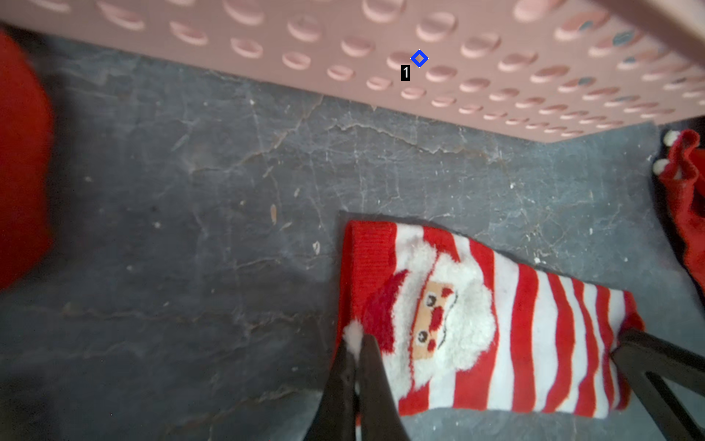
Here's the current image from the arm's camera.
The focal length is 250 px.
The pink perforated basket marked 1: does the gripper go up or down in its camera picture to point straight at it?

up

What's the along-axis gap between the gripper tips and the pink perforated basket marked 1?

0.024 m

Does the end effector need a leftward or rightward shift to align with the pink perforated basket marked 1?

right

